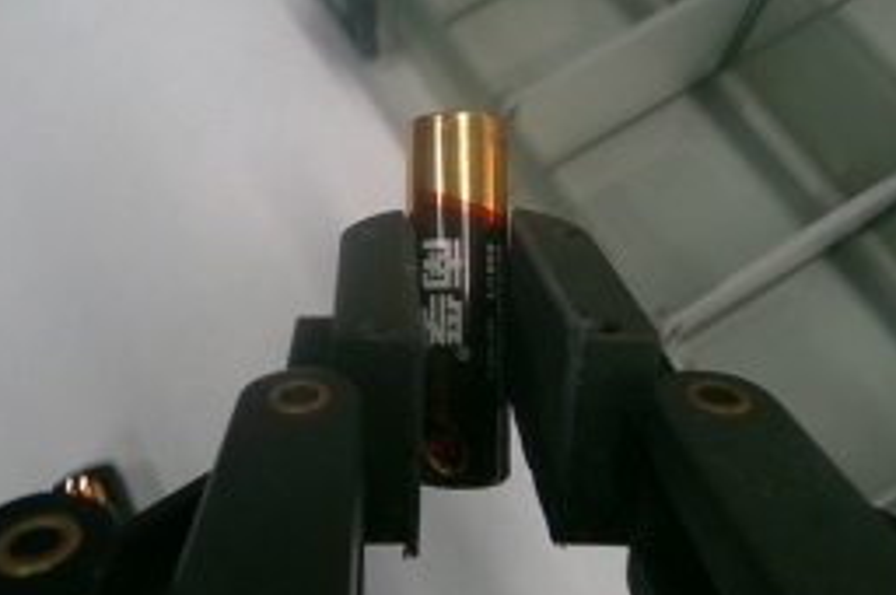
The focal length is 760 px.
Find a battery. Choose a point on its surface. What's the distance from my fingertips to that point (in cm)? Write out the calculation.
Where the fingertips would meet: at (447, 288), depth ~ 11.2 cm
Battery: at (456, 145), depth ~ 9.3 cm
Forward = object depth - fingertip depth = 9.3 - 11.2 = -1.9 cm
Right of the fingertips ~ 0.0 cm
Down from the fingertips ~ -1.9 cm
Straight-line distance = sqrt(forward**2 + right**2 + down**2) = sqrt((-1.9)**2 + 0.0**2 + (-1.9)**2) = 2.7 cm
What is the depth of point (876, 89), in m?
0.17
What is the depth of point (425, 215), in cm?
9.3
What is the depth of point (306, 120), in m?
0.19
